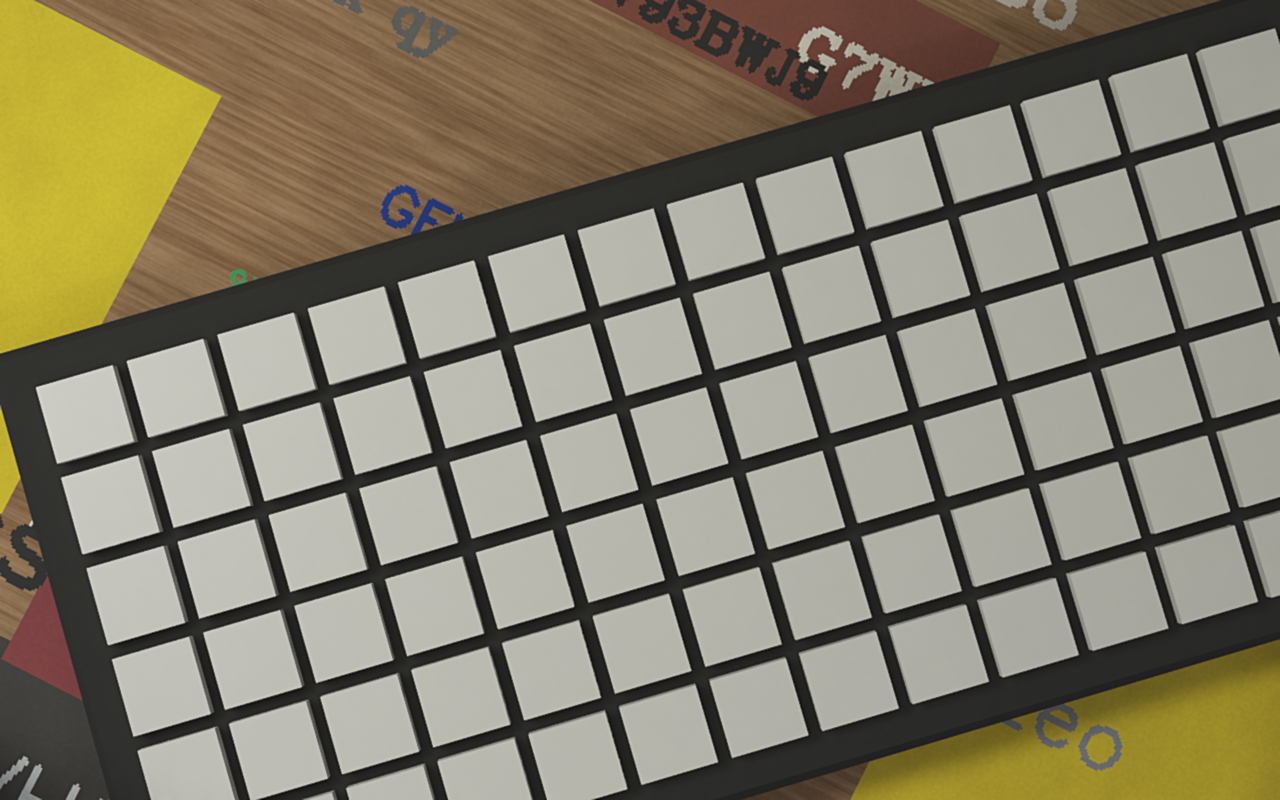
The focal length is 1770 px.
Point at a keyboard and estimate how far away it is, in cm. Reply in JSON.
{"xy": [698, 453], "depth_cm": 35.9}
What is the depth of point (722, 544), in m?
0.36
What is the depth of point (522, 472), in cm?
35.8
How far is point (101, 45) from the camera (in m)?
0.38
